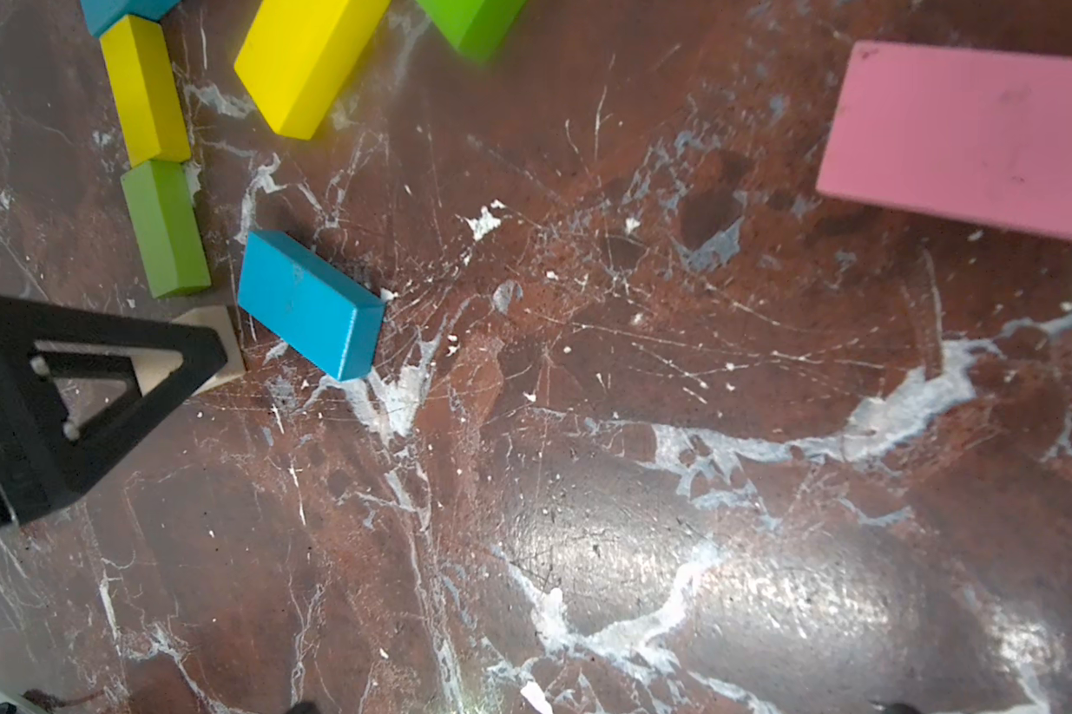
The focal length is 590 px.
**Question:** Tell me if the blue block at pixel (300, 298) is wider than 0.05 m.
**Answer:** No.

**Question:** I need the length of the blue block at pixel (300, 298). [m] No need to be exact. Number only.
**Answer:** 0.06

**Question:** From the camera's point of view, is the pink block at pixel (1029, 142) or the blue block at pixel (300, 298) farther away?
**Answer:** blue block

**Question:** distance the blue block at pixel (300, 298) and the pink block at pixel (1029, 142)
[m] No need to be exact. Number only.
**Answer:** 0.22

